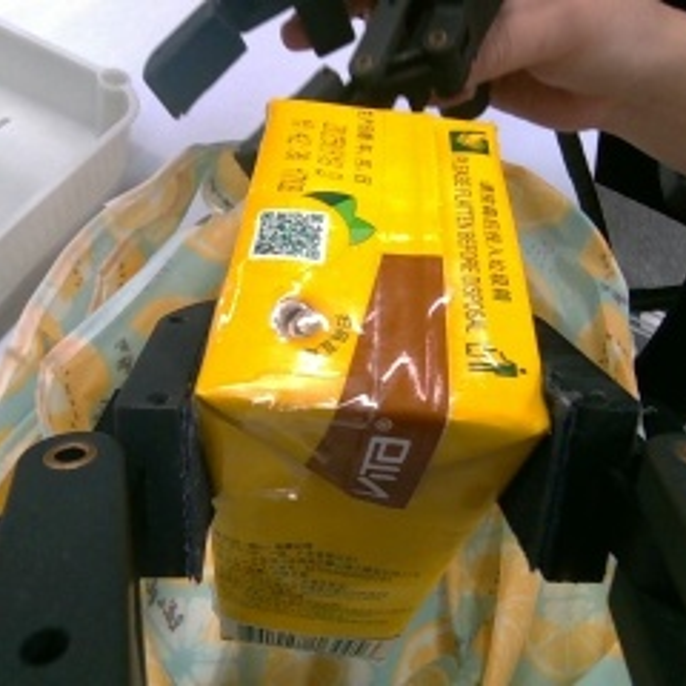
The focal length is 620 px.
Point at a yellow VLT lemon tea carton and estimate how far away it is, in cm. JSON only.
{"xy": [373, 415], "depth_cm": 7.2}
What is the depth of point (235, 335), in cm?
7.7
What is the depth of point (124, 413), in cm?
7.4
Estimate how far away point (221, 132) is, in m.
0.361
